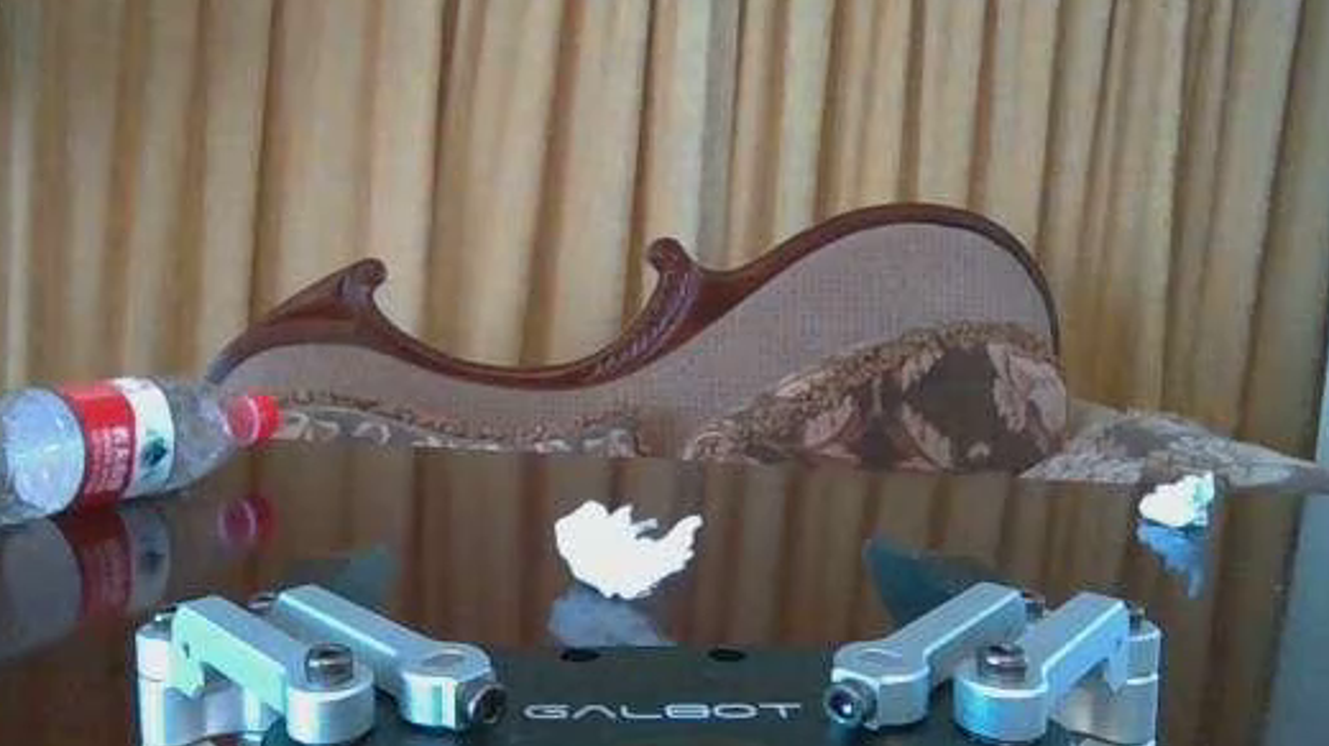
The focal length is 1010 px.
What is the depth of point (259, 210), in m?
2.328
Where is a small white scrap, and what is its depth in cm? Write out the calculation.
Pixel: (612, 550)
Edges: (558, 542), (687, 562)
Size in the image = √((687 - 558)² + (562 - 542)²) = 131 px
Physical size ≈ 6.1 cm
Distance from the camera = focal length × physical size / size in the image = 1010 × 6.1 / 131 = 47.0 cm
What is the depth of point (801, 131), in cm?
246.0
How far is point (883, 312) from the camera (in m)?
1.883
